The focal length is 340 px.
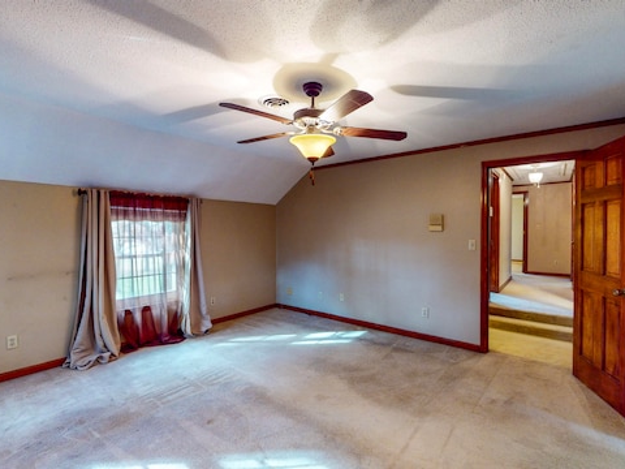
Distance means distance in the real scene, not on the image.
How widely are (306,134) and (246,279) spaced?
12.3 feet

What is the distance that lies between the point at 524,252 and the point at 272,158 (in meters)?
6.76

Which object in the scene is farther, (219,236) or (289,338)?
(219,236)

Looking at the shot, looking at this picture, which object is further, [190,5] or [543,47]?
[543,47]

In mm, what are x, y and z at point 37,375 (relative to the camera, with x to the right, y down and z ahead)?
(-2595, 1334, 3218)

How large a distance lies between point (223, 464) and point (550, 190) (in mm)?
8604

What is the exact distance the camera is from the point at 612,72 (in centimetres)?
205

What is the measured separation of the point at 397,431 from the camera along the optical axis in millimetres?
2285

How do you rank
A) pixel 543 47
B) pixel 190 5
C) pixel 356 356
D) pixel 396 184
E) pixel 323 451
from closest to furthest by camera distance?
pixel 190 5
pixel 543 47
pixel 323 451
pixel 356 356
pixel 396 184

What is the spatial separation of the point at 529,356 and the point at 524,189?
230 inches

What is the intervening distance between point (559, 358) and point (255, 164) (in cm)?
413

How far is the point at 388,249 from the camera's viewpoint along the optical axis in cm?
441

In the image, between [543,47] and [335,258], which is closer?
[543,47]

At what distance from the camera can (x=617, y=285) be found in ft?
8.07

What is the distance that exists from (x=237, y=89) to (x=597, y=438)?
11.0 ft

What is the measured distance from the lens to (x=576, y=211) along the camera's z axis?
3.03m

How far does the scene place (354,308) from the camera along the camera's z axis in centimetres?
478

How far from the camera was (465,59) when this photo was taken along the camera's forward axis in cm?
189

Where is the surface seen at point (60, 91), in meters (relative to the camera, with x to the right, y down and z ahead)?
(-1.74, -0.98, 2.35)

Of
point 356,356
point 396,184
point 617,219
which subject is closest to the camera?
point 617,219

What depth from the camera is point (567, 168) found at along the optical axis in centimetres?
623

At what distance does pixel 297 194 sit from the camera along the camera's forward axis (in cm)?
546

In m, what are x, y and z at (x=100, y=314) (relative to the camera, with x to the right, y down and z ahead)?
(-2.21, 0.84, 3.56)
